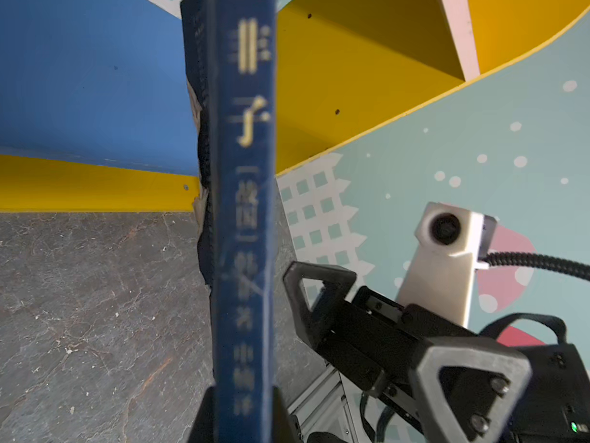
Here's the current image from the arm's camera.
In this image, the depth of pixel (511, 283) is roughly 624 mm.
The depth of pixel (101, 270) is 361 mm.
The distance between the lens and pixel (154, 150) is 306 mm.
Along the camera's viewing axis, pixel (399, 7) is 376 mm out.
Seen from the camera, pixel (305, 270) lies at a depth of 226 mm.
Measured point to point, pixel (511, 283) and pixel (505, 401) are 511 mm apart.
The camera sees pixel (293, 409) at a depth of 602 mm.
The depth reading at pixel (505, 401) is 183 mm.
